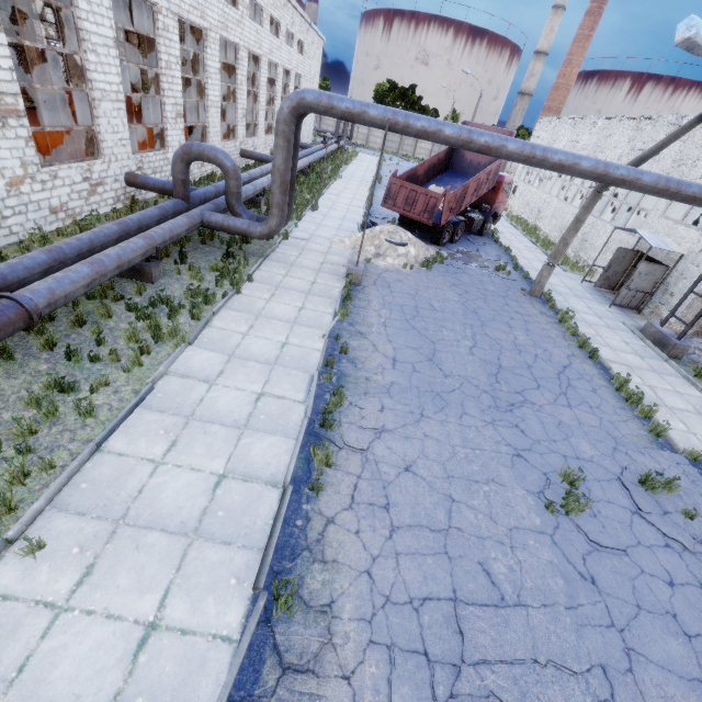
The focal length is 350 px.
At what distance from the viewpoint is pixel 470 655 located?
4.30 m

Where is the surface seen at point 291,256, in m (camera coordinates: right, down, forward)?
(-2.35, -3.73, 13.79)

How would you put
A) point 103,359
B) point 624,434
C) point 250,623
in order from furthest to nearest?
point 624,434, point 103,359, point 250,623

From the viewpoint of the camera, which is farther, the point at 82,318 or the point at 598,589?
the point at 82,318

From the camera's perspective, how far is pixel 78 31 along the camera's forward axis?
36.1 ft

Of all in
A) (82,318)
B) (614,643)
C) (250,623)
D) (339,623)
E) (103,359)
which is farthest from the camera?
(82,318)

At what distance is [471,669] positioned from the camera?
13.7 feet

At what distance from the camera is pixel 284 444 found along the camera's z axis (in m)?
6.30

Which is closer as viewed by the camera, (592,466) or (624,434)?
(592,466)

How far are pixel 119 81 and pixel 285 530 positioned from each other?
54.2ft

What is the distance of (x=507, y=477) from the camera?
677cm

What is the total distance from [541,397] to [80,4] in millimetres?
17832

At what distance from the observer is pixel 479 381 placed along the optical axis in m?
9.29

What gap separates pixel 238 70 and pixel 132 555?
2720cm

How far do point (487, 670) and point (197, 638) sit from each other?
3.42m

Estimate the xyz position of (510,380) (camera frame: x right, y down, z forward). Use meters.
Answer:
(4.38, 0.80, 9.63)

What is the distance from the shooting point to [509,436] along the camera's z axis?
7762mm

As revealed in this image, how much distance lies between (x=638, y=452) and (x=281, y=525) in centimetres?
832

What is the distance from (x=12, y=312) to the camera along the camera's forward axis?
602 cm

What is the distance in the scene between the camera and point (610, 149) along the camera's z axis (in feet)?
69.9

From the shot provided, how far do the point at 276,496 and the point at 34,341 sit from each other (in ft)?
20.1

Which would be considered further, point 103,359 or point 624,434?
point 624,434

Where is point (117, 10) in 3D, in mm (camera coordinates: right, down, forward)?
(-22786, -33294, 34312)
